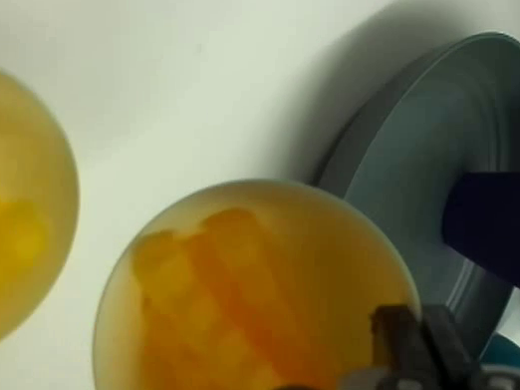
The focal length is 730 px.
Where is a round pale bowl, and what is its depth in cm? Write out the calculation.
Pixel: (357, 263)
Opposite edges: (93, 362), (390, 243)
Apparent span = √((390 - 93)² + (362 - 243)²) = 320 px
True span ≈ 7.5 cm
Distance from the camera = focal length × true span / apparent span = 730 × 7.5 / 320 = 17.1 cm
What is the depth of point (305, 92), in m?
0.34
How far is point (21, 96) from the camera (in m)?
0.19
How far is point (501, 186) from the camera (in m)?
0.45
